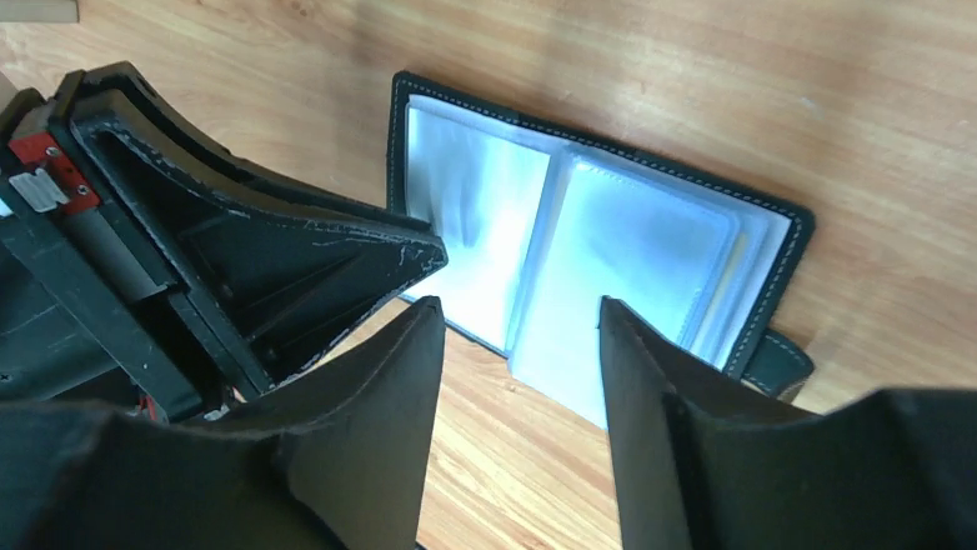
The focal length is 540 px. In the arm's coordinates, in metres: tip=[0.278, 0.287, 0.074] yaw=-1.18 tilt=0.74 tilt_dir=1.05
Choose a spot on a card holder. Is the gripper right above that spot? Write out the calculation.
Card holder: at (574, 219)
Spot straight below the gripper: (574, 257)
Offset right in the image ~ -0.001 m
Offset up in the image ~ 0.014 m
Image right, in the arm's axes = (cos(yaw), sin(yaw)) = (cos(-1.18), sin(-1.18)) = (0.381, -0.925)
Image up, in the arm's axes = (-sin(yaw), cos(yaw)) = (0.925, 0.381)
Move = offset right * image right + offset up * image up = -0.001 * (0.381, -0.925) + 0.014 * (0.925, 0.381) = (0.013, 0.006) m
Goal = tip + move = (0.278, 0.287) + (0.013, 0.006) = (0.291, 0.293) m
Distance to move = sqrt(0.013**2 + 0.006**2) = 0.014 m
Lined up (within 0.02 m)? 0.014 < 0.02, so yes
